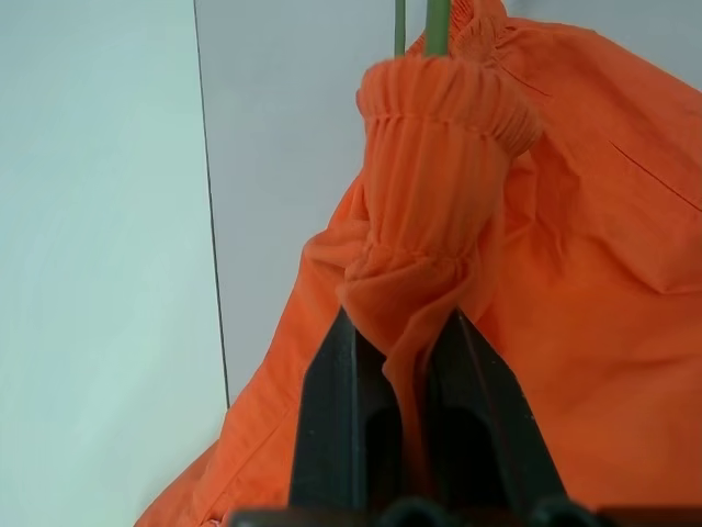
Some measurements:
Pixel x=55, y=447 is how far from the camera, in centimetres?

34.2 cm

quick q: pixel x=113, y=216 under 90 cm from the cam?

yep

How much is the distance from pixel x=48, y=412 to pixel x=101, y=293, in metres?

0.106 m

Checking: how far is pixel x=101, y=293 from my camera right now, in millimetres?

360 mm

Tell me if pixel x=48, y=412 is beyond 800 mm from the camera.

nope

